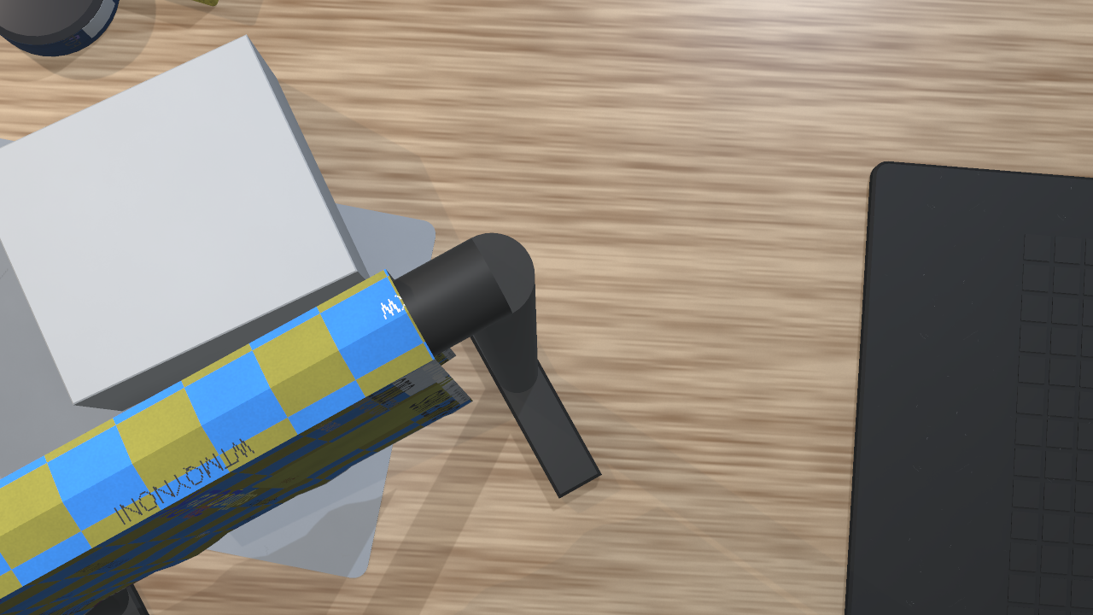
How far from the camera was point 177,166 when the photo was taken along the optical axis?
81.3 cm

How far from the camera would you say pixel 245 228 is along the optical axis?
80.9 cm

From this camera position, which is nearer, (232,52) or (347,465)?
(347,465)

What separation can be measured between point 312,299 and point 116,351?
0.365ft

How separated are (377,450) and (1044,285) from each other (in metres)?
0.489

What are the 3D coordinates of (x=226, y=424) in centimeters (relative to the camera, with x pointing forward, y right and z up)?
(40.8, -9.1, -3.3)

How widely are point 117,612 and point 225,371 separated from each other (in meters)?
0.494

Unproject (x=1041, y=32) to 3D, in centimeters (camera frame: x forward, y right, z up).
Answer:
(92.2, 31.6, 17.6)

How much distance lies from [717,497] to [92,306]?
38.7 centimetres

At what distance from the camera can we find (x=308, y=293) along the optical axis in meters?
0.806

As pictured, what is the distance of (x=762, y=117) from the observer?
36.03 inches

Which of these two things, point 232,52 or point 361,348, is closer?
point 361,348

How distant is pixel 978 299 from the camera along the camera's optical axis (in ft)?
2.924

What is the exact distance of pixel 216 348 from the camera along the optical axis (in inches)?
32.83

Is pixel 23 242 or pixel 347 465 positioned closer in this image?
pixel 347 465

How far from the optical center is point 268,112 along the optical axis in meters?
0.816

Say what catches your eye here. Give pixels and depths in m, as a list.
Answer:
- box [171, 227]: 0.809 m

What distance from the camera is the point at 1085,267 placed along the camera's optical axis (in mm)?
894
